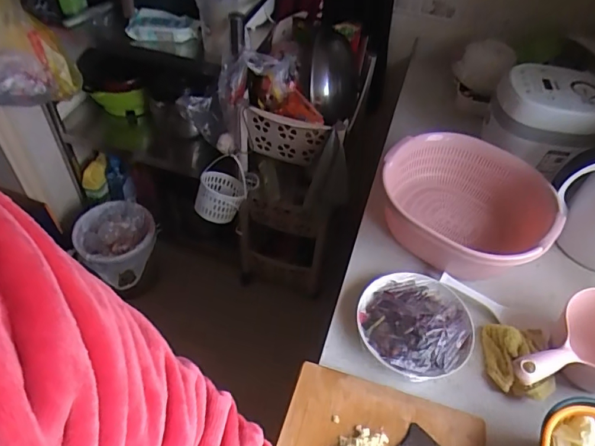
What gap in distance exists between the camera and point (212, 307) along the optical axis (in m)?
1.558

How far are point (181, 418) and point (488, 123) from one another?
2.601 ft

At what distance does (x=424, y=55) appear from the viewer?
95.8 centimetres

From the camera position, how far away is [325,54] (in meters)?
0.945

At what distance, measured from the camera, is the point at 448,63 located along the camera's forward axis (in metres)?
0.973

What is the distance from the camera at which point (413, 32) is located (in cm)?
84.4

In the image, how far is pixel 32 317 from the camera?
0.190 metres

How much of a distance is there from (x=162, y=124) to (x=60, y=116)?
0.883 ft

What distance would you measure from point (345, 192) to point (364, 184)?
6.3 centimetres

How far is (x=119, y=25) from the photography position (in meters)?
0.946

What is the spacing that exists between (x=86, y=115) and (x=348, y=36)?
759 millimetres

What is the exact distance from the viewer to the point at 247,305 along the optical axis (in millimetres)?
1553

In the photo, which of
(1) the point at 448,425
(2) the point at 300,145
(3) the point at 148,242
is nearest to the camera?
(1) the point at 448,425

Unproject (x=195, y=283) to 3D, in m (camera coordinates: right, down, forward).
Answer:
(-0.348, 0.205, 1.571)

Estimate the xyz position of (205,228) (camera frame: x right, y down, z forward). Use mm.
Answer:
(-290, 16, 1452)

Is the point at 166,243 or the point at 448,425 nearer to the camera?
the point at 448,425

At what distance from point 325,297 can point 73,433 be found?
1.331 metres

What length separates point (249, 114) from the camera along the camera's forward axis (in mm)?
977

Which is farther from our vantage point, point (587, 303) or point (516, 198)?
point (516, 198)

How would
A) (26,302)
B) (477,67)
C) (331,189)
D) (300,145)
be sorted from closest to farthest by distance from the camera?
1. (26,302)
2. (477,67)
3. (300,145)
4. (331,189)

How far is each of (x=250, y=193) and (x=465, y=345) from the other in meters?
0.661

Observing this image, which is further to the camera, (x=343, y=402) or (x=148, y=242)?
(x=148, y=242)

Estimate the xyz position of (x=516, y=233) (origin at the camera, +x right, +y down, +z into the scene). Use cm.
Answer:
(36.5, 1.8, 76.6)
